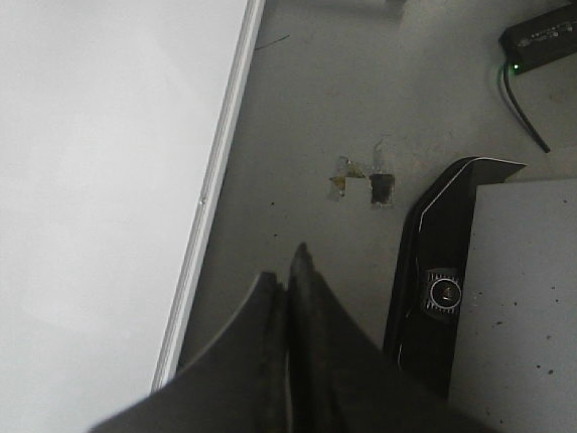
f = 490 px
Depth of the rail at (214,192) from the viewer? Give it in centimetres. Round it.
Its depth is about 38 centimetres.
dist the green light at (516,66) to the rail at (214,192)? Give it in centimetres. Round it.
About 91 centimetres, straight-line.
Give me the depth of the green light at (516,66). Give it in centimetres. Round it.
It's 105 centimetres away.
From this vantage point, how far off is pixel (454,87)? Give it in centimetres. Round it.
That's 106 centimetres.
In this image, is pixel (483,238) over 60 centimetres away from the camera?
yes
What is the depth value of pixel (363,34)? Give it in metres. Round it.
About 1.09 metres from the camera.
